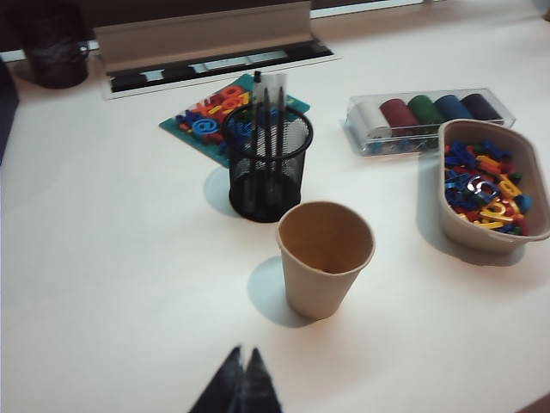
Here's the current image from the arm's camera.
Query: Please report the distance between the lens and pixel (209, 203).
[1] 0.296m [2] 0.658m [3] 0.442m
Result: 3
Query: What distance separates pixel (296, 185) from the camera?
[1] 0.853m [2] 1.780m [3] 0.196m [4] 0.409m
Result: 4
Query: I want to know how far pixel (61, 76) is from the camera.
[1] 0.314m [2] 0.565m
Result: 2
